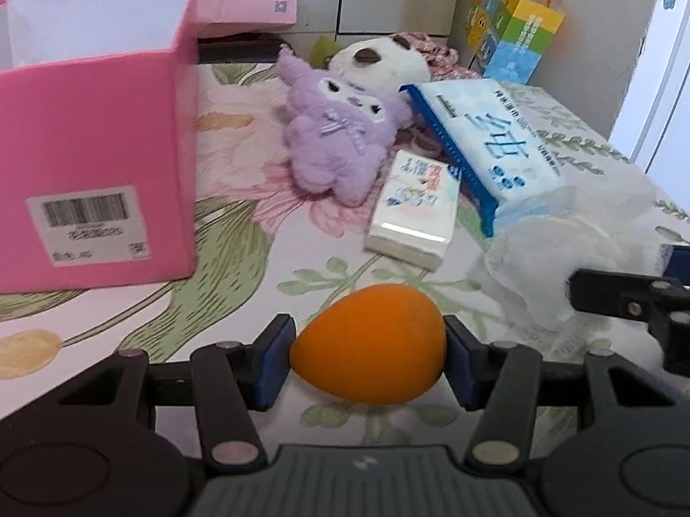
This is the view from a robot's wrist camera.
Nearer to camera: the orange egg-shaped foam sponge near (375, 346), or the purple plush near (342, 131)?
orange egg-shaped foam sponge
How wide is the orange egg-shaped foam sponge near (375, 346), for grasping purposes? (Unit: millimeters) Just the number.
47
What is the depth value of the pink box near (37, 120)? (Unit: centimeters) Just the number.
12.5
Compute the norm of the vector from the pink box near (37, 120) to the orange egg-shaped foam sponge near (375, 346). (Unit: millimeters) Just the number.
139
